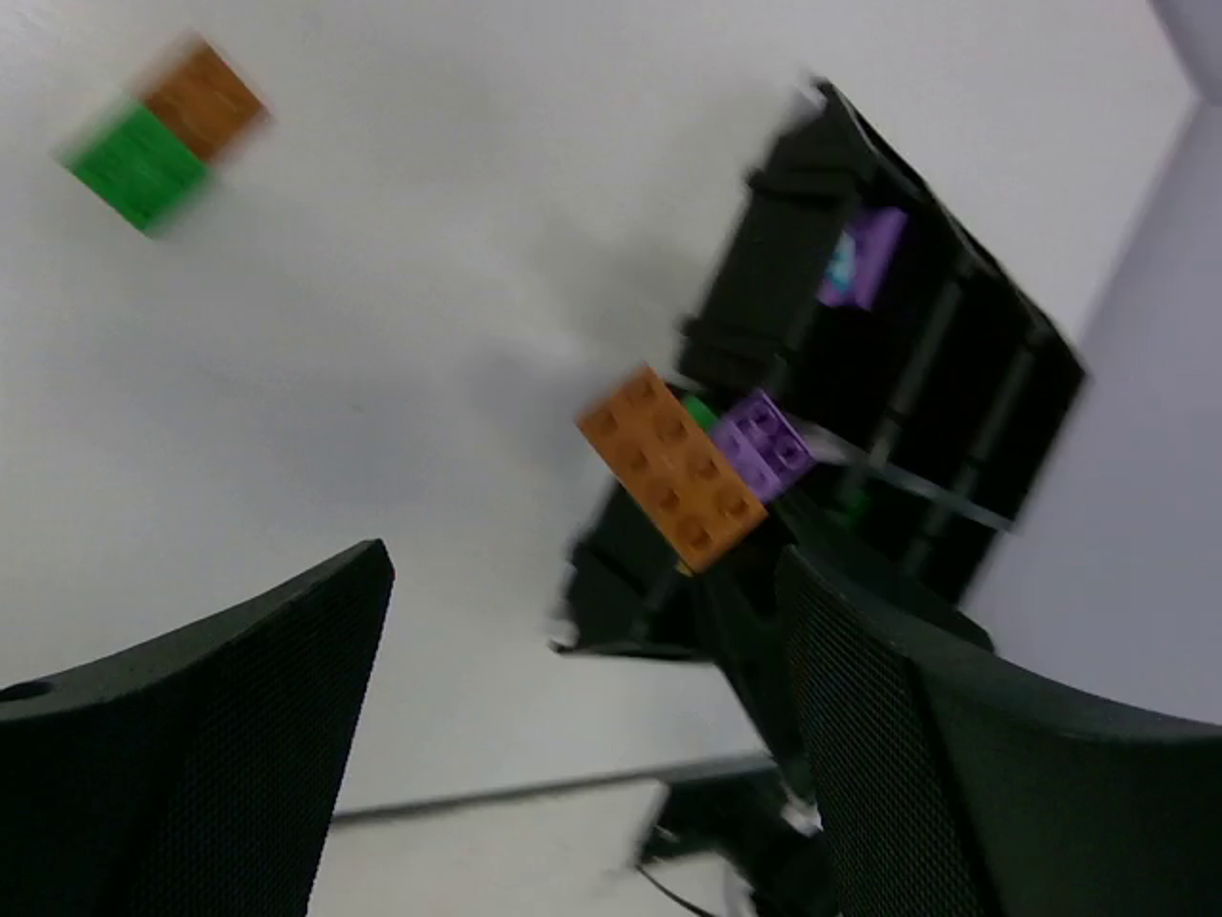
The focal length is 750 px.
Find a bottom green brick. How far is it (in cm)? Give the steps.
Location: (138, 167)
Edge pixels: (106, 200), (172, 134)
Size in pixels = √((172 - 106)² + (200 - 134)²) = 93 px
True size ≈ 3.1 cm
Distance from the camera = focal length · true size / size in pixels = 750 · 3.1 / 93 = 25.0 cm
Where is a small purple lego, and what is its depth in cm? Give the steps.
Location: (760, 444)
Edge pixels: (733, 409), (791, 483)
Size in pixels = √((791 - 733)² + (483 - 409)²) = 94 px
True size ≈ 3.5 cm
Distance from the camera = focal length · true size / size in pixels = 750 · 3.5 / 94 = 27.9 cm
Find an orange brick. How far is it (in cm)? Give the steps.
Location: (659, 453)
Edge pixels: (614, 394), (731, 544)
Size in pixels = √((731 - 614)² + (544 - 394)²) = 190 px
True size ≈ 6.2 cm
Distance from the camera = focal length · true size / size in pixels = 750 · 6.2 / 190 = 24.5 cm
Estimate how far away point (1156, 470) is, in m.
0.69
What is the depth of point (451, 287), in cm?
34.7
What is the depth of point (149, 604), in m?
0.32
